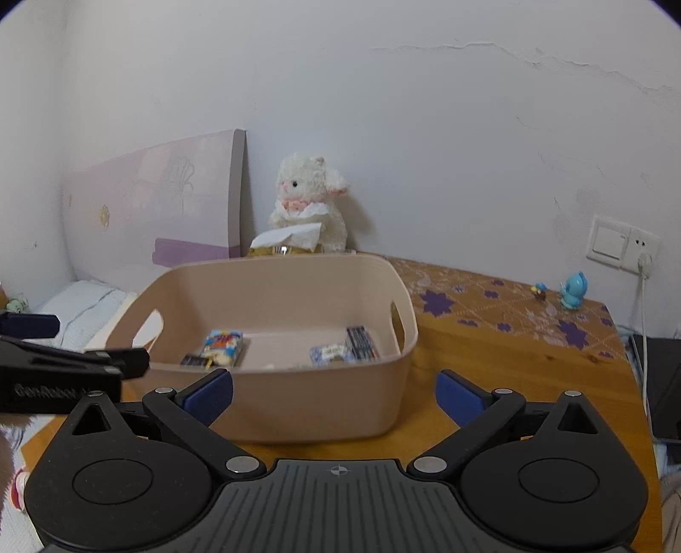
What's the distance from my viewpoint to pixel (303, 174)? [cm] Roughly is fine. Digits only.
58

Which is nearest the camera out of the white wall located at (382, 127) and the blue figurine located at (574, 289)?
blue figurine

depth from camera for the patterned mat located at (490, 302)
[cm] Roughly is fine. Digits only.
52

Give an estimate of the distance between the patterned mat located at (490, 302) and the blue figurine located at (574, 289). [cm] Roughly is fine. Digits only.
18

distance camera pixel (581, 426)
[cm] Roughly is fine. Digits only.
7

